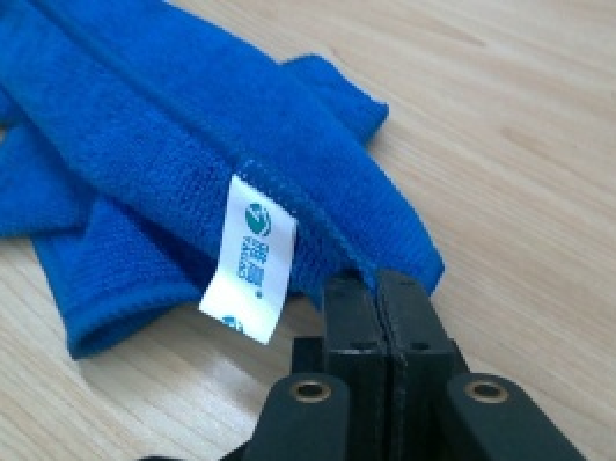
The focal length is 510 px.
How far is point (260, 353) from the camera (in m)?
0.152
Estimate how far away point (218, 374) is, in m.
0.148
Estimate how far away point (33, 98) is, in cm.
16.4
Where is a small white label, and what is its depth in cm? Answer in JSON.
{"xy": [251, 255], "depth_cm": 11.1}
